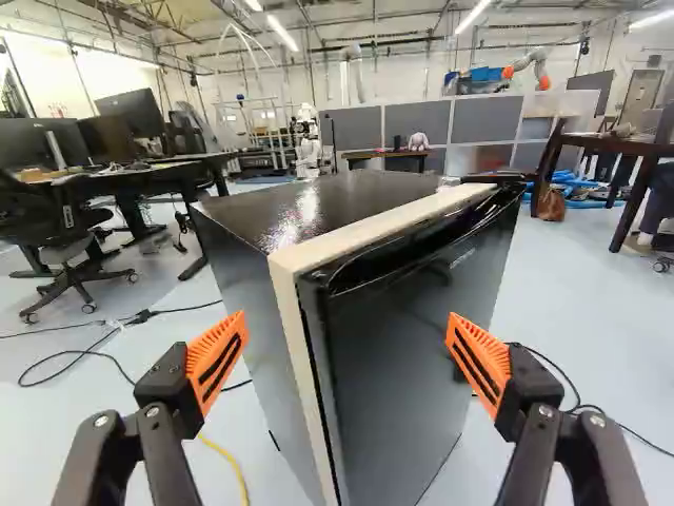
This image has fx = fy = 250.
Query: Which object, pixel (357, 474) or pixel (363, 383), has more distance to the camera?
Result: pixel (357, 474)
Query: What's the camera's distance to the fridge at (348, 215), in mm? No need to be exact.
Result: 336
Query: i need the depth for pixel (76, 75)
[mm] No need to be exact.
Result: 3852
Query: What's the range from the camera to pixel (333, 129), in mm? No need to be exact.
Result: 3053
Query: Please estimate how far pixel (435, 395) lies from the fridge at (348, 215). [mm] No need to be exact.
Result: 378
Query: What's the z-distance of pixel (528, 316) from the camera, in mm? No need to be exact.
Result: 1313
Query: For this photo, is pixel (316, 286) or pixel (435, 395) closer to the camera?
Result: pixel (316, 286)
